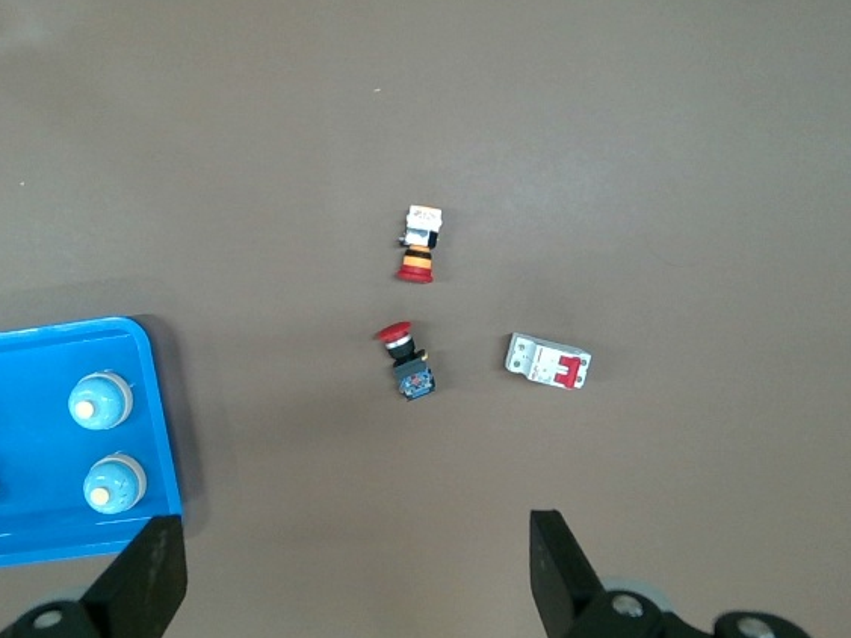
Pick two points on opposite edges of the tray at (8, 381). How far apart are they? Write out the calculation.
Real size ≈ 26.2 cm
Edges: (16, 331), (49, 559)
Apparent size = sqrt((49 - 16)^2 + (559 - 331)^2) = 230 px
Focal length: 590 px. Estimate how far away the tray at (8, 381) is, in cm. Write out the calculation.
Depth = focal length * real size / apparent size = 590 * 26.2 / 230 = 67.2 cm
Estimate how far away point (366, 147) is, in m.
0.619
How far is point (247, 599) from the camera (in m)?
0.685
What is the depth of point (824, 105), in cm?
58.8
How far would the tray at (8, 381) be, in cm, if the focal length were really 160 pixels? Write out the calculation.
Depth = focal length * real size / apparent size = 160 * 26.2 / 230 = 18.2 cm
